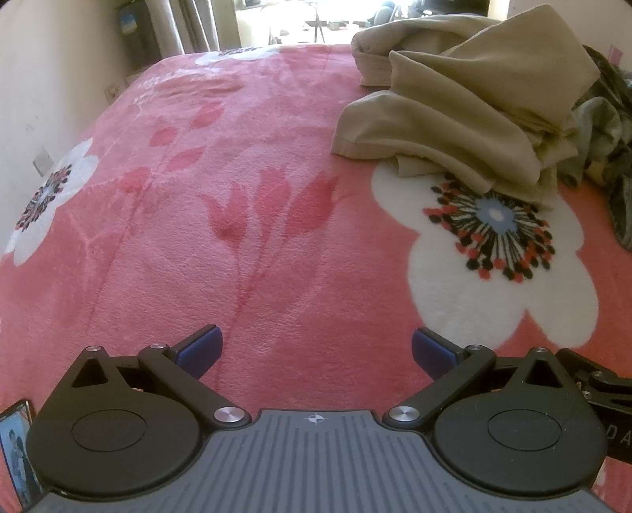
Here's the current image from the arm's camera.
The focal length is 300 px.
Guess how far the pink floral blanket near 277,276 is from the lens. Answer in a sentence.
The pink floral blanket near 277,276 appears at a camera distance of 20.7 cm.

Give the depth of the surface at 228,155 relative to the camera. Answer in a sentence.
The surface at 228,155 sits 29.2 cm from the camera.

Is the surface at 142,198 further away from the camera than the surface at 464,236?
yes

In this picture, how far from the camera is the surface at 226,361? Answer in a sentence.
Along the camera's viewing axis, the surface at 226,361 is 17.1 cm out.

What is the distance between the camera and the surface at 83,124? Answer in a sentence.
From the viewpoint of this photo, the surface at 83,124 is 89.7 cm away.

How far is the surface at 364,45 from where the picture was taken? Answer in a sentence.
In this image, the depth of the surface at 364,45 is roughly 33.8 cm.

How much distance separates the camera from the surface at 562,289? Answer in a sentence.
The surface at 562,289 has a depth from the camera of 18.5 cm.

